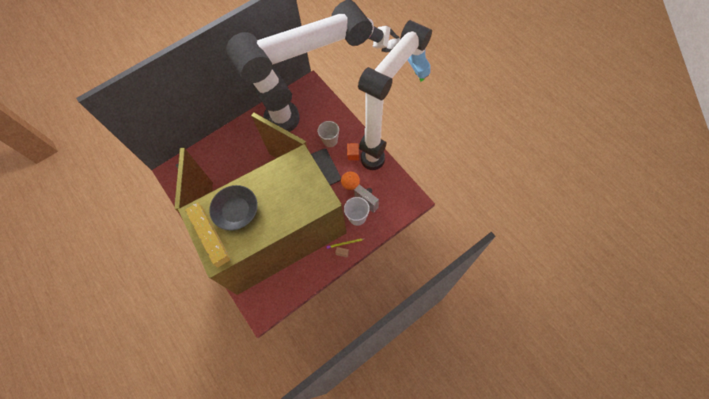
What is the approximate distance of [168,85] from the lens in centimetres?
143.6

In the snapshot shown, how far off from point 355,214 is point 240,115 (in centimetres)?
63.1

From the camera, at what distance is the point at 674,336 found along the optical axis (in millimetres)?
2187

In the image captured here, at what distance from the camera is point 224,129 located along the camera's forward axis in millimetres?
1683

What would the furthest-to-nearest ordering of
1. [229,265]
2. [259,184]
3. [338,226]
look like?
[338,226] → [259,184] → [229,265]

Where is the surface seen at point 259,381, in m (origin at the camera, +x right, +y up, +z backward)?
(-0.484, -0.934, -2.190)

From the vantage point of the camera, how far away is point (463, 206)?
251.3 cm

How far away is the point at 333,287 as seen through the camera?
7.745ft

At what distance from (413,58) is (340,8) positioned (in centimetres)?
31.4

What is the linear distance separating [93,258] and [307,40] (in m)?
1.949

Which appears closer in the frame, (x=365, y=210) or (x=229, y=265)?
(x=229, y=265)

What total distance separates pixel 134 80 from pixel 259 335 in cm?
89.8

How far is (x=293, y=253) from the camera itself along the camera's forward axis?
4.538 feet

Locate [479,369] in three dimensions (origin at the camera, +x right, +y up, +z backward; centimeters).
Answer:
(63.2, -86.0, -216.8)

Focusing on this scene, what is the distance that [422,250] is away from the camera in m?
2.420

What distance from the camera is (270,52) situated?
133.4 centimetres

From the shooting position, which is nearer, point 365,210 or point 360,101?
point 365,210

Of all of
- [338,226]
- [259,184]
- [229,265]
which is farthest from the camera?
[338,226]

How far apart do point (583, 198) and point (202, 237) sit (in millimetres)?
2197

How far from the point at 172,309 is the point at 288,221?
4.852 feet

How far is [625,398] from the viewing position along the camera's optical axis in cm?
208.8

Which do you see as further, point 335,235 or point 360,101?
point 360,101

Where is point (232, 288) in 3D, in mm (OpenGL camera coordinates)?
(-386, -281, -1350)
